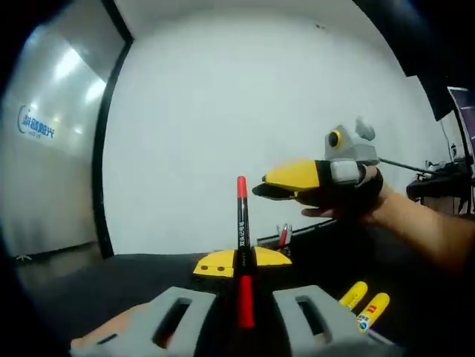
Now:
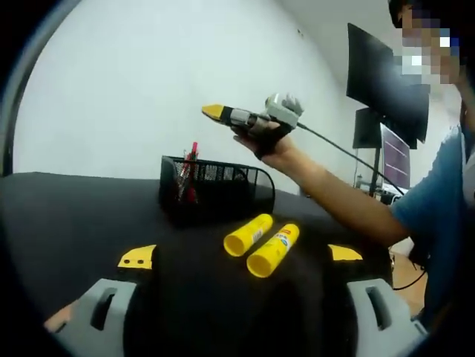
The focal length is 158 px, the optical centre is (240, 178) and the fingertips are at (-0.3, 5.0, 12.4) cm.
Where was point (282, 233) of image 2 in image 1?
[366, 312]
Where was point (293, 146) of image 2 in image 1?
[390, 191]
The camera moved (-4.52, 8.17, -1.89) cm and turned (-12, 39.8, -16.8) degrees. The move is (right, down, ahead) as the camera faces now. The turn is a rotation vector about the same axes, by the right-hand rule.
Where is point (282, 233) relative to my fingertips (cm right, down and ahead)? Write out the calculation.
Same point in image 1: (366, 312)
Lens distortion: too large to triangulate
Estimated depth ≈ 19.5 cm
Right of the camera ≈ 5.5 cm
Down from the camera ≈ 7.2 cm
Offset = (right, down, depth) − fingertips = (5.5, 7.2, 19.5) − (-0.3, 5.0, 12.4) = (5.8, 2.2, 7.1) cm
If I closed now, would that point be between the fingertips? no
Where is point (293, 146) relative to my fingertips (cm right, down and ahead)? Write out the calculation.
Same point in image 1: (390, 191)
Lens distortion: too large to triangulate
Estimated depth ≈ 27.6 cm
Right of the camera ≈ 9.8 cm
Down from the camera ≈ -5.9 cm
Offset = (right, down, depth) − fingertips = (9.8, -5.9, 27.6) − (-0.3, 5.0, 12.4) = (10.1, -10.9, 15.2) cm
If I closed now, would that point be between the fingertips? no
